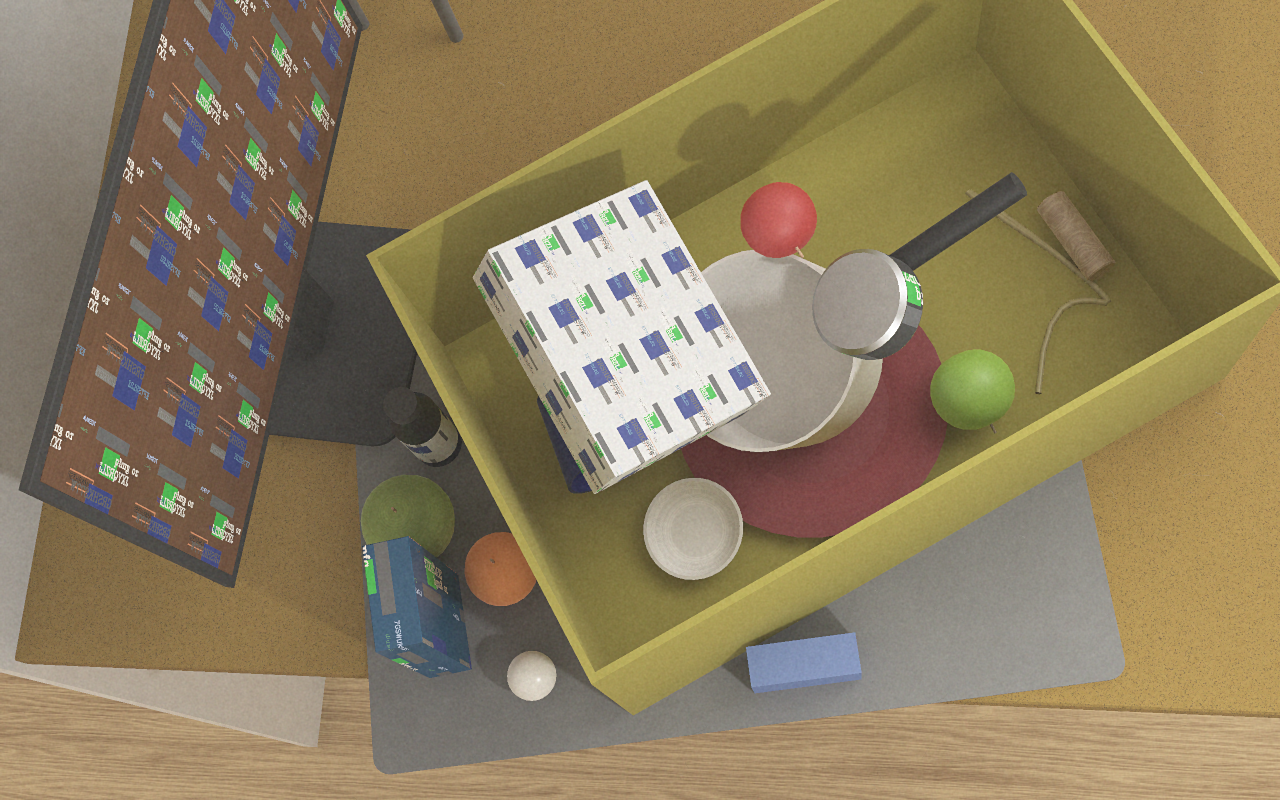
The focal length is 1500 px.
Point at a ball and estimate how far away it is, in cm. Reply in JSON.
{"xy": [531, 675], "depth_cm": 128.8}
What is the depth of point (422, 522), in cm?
131.3
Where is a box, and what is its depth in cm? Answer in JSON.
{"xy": [619, 334], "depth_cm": 119.4}
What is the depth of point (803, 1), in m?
1.503
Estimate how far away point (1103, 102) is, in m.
1.247
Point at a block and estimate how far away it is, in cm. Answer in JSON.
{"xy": [804, 663], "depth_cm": 125.9}
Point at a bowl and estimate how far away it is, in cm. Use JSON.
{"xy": [693, 528], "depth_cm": 133.9}
